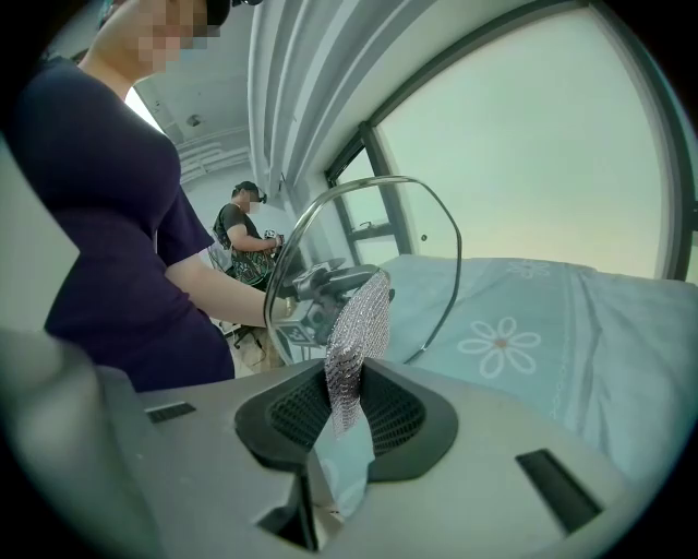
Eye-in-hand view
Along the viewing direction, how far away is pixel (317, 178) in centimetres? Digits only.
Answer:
187.8
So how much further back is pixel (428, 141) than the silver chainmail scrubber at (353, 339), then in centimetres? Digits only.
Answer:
70.2
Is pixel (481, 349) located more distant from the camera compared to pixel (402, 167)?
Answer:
No.
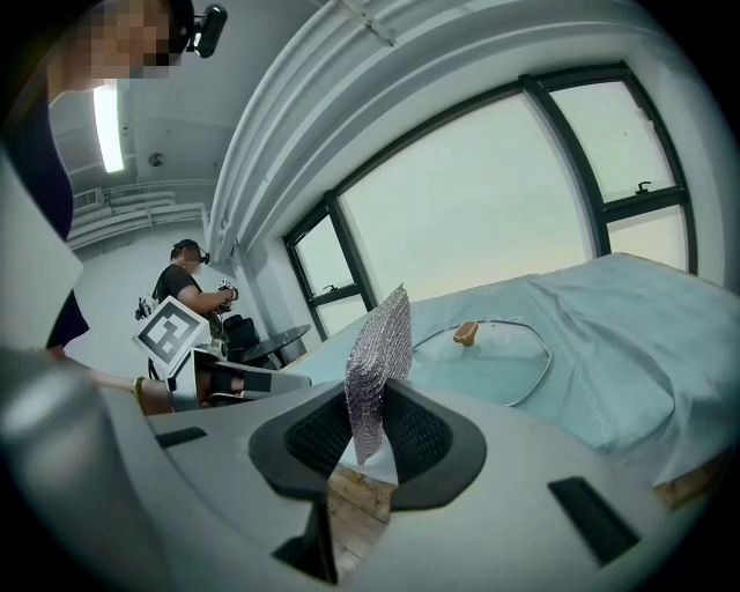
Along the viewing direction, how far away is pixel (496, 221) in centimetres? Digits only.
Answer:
85.8
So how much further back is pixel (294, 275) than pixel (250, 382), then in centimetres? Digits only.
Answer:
193.7
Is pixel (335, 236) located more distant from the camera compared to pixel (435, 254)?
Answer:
Yes.
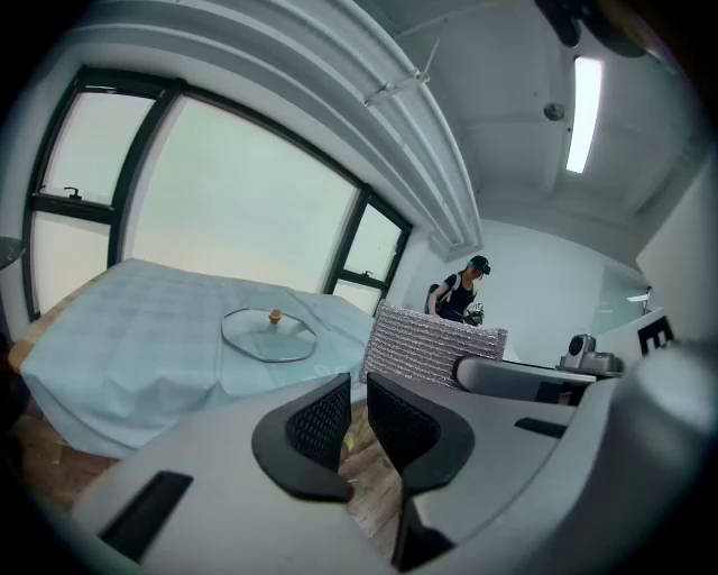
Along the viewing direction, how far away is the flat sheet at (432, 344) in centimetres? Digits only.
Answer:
13.2
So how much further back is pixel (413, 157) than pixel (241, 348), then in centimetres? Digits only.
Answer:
78.5
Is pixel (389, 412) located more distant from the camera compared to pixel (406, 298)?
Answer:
No.
